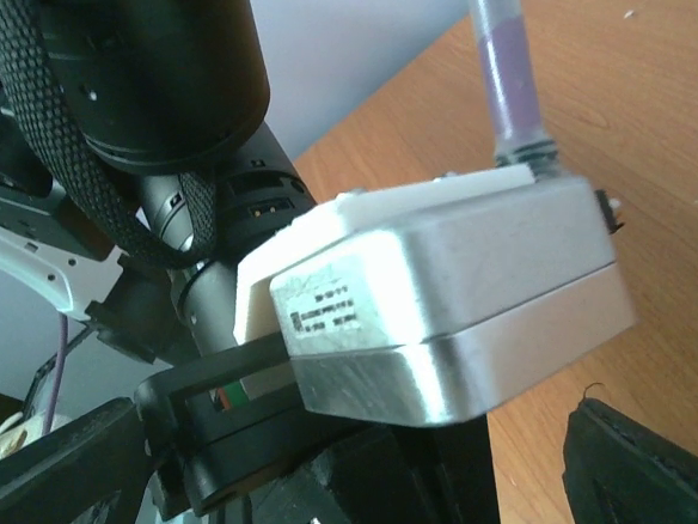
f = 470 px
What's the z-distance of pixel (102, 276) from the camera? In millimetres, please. Approximately 387 mm.
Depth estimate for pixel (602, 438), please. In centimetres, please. Around 7.8 cm.
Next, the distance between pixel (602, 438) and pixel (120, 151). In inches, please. Just about 5.0 in.
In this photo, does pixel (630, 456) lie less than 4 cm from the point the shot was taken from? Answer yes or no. No.
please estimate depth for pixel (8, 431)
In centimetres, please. 64.2 cm from the camera.
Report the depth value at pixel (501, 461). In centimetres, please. 26.0 cm from the camera.
